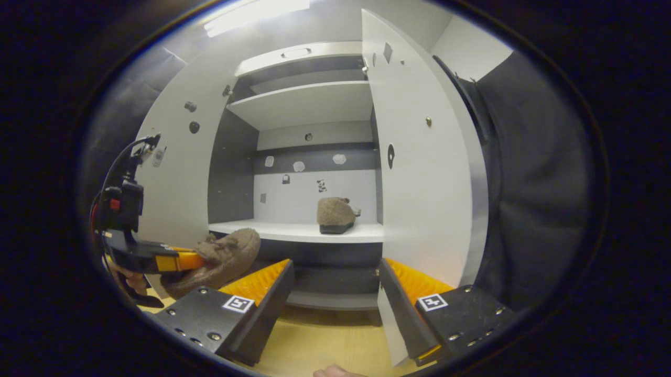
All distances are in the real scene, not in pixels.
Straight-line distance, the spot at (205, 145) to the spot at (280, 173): 13.2 in.
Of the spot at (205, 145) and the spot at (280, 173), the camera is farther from the spot at (280, 173).
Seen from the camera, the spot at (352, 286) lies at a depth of 15.4 in.
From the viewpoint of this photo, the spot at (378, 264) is 21.0 in away.
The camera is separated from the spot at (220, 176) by 17.3 in.
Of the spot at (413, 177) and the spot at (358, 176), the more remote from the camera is the spot at (358, 176).
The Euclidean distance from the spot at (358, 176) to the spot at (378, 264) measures 14.6 in.
